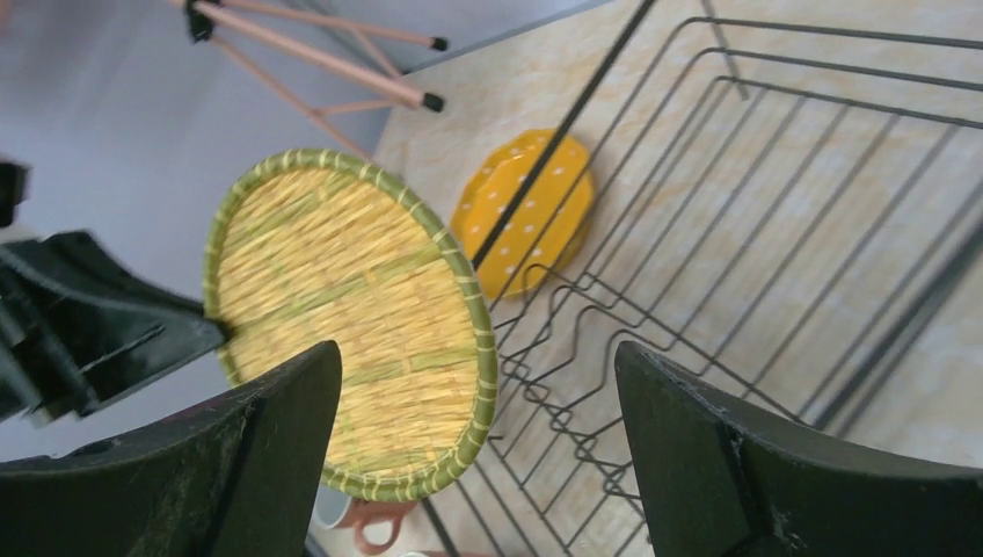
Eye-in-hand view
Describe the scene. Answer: A dark gripper is near a round yellow plate-like item with a green rim, beside a metal wire rack on a pale surface. Another round, orange-yellow item lies behind the rack. Pinkish stand legs are at the top and a brownish-pink cup-like item is at the bottom.
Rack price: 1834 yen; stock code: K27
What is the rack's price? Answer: 1834 yen
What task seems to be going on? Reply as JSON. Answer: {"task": "handling a round plate-like item at a wire rack"}
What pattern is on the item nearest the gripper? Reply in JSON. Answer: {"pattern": "woven look with stripes"}
How far should I advance the hand so its fingertips are level with the plate at (337, 315)? [cm] Digits only. Answer: 6.6
